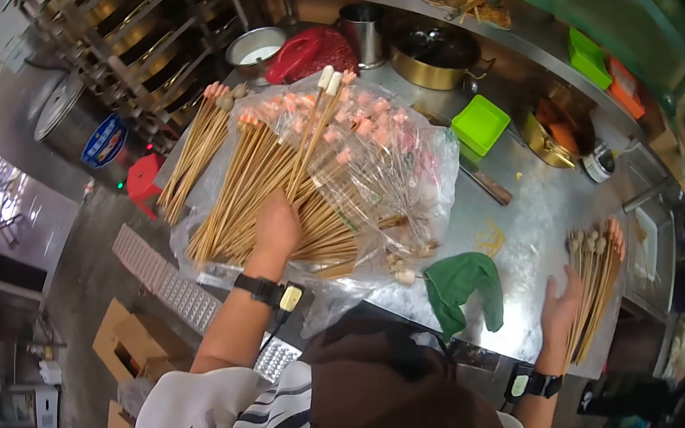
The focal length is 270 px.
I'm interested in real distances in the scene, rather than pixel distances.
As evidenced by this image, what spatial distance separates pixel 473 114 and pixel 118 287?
2.204 meters

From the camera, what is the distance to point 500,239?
1.803 feet

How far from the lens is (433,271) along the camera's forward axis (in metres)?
0.523

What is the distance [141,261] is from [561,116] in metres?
2.285

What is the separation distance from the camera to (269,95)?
491 millimetres

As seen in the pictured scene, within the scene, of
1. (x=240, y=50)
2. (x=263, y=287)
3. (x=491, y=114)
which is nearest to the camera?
(x=263, y=287)

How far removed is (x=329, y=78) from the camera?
0.487 m

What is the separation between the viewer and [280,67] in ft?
2.108

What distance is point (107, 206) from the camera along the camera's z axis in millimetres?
1519

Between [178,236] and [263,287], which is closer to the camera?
[263,287]

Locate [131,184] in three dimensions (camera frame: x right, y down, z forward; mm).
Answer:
(-1258, -165, 1265)

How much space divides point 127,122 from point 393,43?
1.515 metres

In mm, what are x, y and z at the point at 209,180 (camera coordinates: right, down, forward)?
(-312, -77, 582)

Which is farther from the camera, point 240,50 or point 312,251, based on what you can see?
point 240,50

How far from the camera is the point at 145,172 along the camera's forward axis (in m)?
1.275

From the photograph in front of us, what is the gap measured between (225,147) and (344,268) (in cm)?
38.9

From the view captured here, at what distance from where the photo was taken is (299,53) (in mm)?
627

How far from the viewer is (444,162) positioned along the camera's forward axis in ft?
1.561

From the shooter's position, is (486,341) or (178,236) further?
(178,236)

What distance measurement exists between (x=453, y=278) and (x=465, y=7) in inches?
21.05

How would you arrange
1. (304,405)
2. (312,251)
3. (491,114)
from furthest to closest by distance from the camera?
(491,114) > (312,251) > (304,405)

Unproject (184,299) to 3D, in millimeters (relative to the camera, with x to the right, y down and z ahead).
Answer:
(-905, 508, 1328)

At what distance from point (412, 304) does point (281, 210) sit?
1.077 ft
